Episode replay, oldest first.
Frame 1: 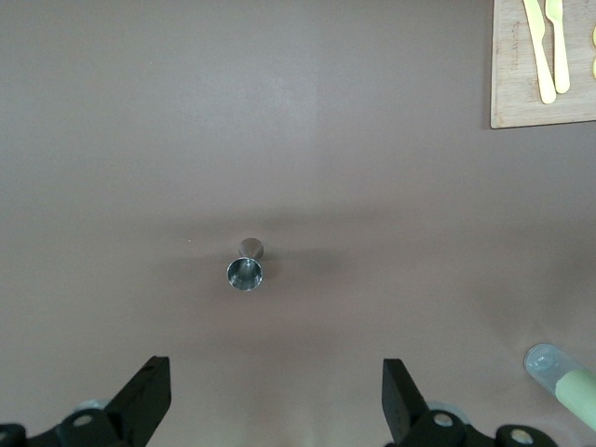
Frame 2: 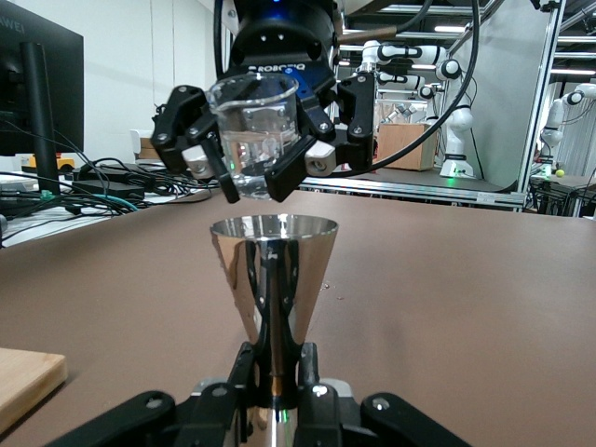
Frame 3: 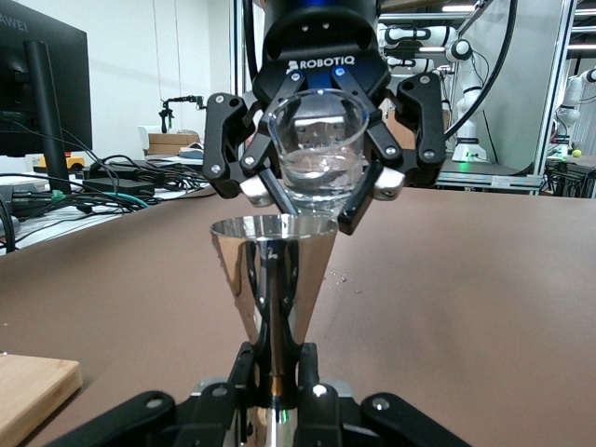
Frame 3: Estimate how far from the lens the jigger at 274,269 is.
11.2cm.

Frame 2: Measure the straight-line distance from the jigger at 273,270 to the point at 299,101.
About 16.5cm.

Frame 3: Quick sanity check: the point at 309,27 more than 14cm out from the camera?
yes

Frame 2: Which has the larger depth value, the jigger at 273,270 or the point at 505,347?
That would be the point at 505,347.

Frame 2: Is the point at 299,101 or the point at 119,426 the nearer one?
The point at 119,426 is in front.

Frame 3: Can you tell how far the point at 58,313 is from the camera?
It's 33.6cm away.

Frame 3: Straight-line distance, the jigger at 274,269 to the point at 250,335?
approx 3.1cm

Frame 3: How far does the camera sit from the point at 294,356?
It's about 13.1cm away.

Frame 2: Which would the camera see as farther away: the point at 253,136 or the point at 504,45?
The point at 504,45.

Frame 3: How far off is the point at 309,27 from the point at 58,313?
About 33.1cm apart.

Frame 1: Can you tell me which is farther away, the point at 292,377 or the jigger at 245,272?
Probably the point at 292,377.

